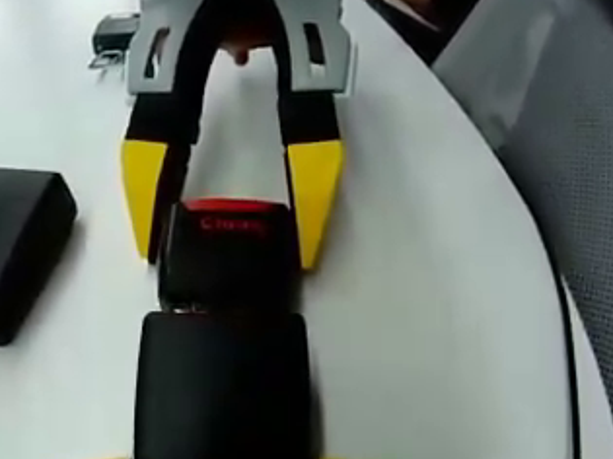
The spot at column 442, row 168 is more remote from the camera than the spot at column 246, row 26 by 4.2 centimeters.
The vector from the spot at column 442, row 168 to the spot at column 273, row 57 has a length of 15.4 centimeters.
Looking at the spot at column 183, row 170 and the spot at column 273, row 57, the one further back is the spot at column 273, row 57.
